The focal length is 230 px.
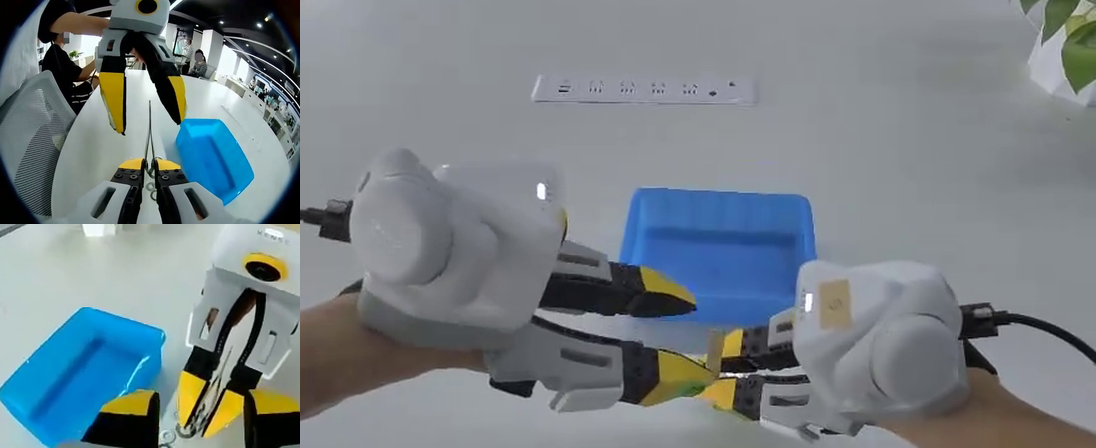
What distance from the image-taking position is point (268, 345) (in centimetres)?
15.1

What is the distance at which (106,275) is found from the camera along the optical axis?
17.83 inches

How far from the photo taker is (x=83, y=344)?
11.64 inches

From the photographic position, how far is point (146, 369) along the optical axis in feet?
0.770

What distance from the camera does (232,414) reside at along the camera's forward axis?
0.154 metres

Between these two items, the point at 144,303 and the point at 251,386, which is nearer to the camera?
the point at 251,386

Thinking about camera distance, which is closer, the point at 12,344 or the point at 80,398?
the point at 80,398

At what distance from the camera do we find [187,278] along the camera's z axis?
16.69 inches

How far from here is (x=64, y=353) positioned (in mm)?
270

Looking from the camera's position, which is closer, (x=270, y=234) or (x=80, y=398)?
(x=270, y=234)

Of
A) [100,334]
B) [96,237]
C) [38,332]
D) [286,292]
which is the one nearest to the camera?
[286,292]

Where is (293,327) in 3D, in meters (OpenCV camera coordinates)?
(0.105, -0.003, 0.144)

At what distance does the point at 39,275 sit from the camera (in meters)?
0.479

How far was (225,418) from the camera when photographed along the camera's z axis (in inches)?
6.13

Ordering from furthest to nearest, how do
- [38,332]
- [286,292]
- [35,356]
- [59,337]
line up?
[38,332], [59,337], [35,356], [286,292]

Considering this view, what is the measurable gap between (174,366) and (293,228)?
0.210m

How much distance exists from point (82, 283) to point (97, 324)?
0.184 metres

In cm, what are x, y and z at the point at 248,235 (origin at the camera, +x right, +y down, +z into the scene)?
(5.2, -5.4, 10.4)

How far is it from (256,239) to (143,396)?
102 mm

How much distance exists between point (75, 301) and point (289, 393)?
36.3cm

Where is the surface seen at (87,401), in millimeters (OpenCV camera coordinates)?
(-72, 76, 244)

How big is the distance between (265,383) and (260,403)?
0.548 ft

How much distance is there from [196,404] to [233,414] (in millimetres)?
28
